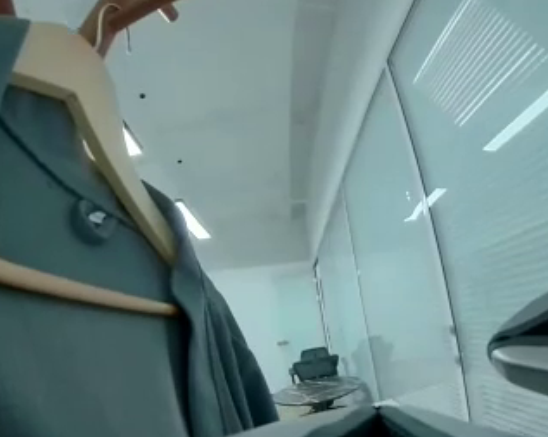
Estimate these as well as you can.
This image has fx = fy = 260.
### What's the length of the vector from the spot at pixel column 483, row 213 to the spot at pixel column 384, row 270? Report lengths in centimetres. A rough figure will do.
75

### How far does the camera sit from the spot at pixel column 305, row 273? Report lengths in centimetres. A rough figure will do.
439

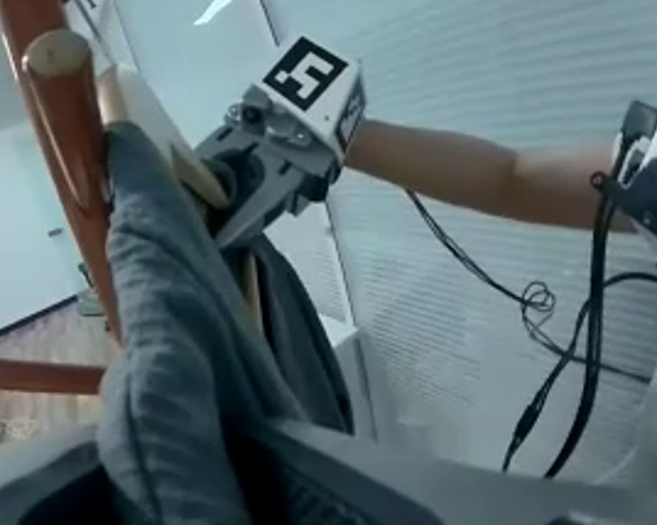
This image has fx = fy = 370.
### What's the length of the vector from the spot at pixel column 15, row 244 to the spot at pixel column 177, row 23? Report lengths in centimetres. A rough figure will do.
362

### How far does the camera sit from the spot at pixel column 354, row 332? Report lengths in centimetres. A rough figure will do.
120

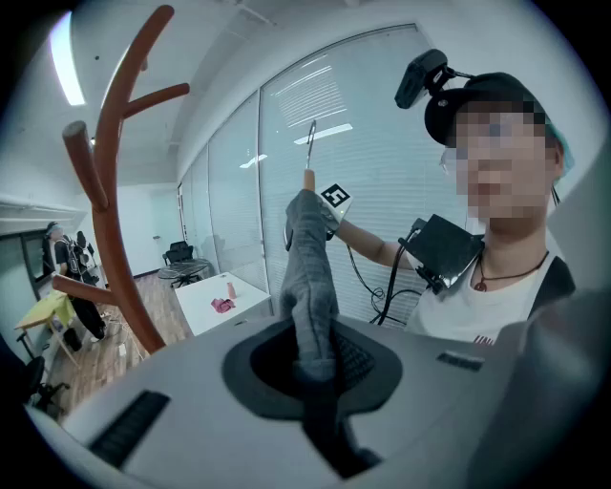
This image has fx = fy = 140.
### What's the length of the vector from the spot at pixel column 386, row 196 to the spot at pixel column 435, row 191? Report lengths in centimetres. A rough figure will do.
19

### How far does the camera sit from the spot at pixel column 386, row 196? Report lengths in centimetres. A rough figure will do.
51

